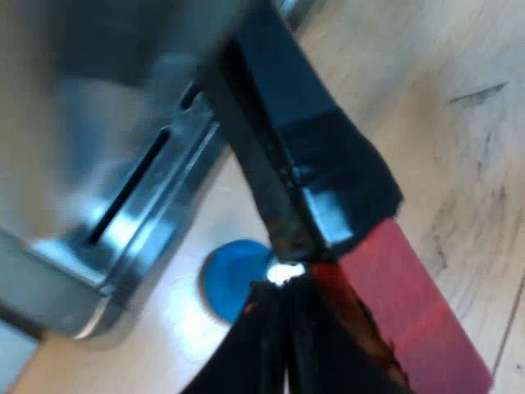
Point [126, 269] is 55 millimetres above the tabletop.
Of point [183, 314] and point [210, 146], point [210, 146] is higher.
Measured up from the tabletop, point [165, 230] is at 52 millimetres.
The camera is 279 millimetres above the tabletop.
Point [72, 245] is 57 millimetres above the tabletop.
